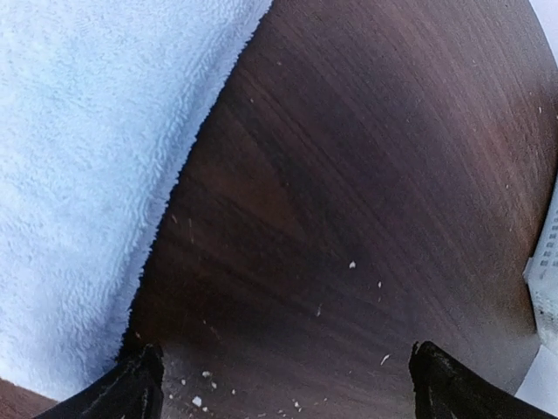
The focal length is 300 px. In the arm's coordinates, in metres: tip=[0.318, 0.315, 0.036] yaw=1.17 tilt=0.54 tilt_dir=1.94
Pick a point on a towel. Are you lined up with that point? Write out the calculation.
Towel: at (111, 83)
Spot straight below the gripper: (266, 339)
Gap right in the image ≈ -0.053 m
Gap up in the image ≈ 0.094 m
Image right, in the arm's axes = (cos(yaw), sin(yaw)) = (cos(1.17), sin(1.17)) = (0.390, 0.921)
Image up, in the arm's axes = (-sin(yaw), cos(yaw)) = (-0.921, 0.390)
Move = gap right * image right + gap up * image up = -0.053 * (0.390, 0.921) + 0.094 * (-0.921, 0.390) = (-0.107, -0.012) m
Goal = tip + move = (0.318, 0.315) + (-0.107, -0.012) = (0.211, 0.303) m
Distance to move = sqrt((-0.107)^2 + (-0.012)^2) = 0.108 m
Lined up (within 0.02 m)? 0.108 >= 0.02, so no
